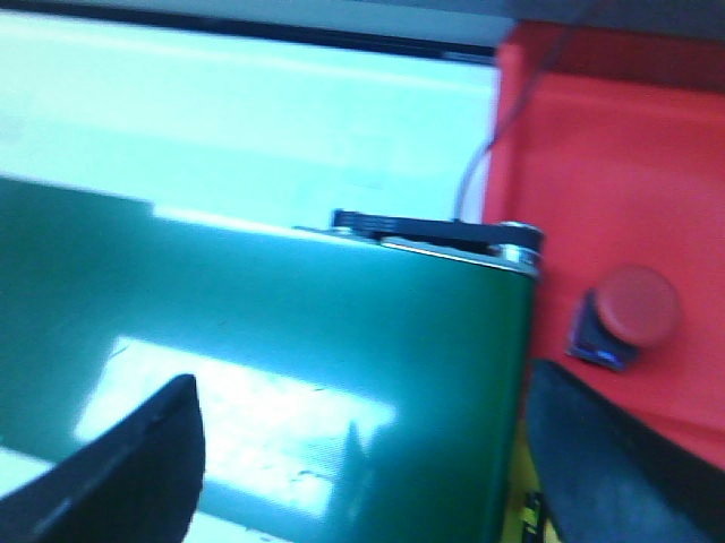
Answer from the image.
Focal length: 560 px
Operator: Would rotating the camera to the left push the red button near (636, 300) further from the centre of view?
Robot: Yes.
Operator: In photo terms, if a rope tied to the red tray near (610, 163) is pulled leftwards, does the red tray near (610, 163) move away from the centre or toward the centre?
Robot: Toward the centre.
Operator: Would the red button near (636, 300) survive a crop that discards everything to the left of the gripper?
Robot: Yes.
